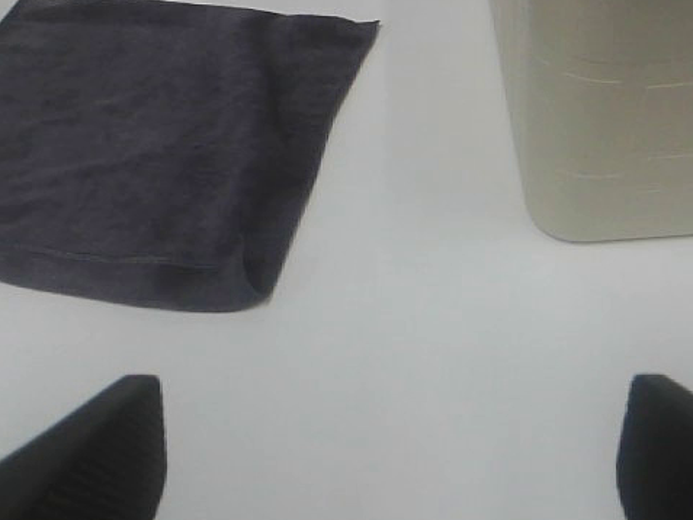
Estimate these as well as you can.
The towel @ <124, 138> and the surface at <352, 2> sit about eight inches from each other.
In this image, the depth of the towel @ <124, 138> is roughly twenty inches.
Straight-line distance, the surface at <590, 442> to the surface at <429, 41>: thirteen inches.
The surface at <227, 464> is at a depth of fourteen inches.
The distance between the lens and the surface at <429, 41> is twenty-one inches.
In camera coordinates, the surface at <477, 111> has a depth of nineteen inches.
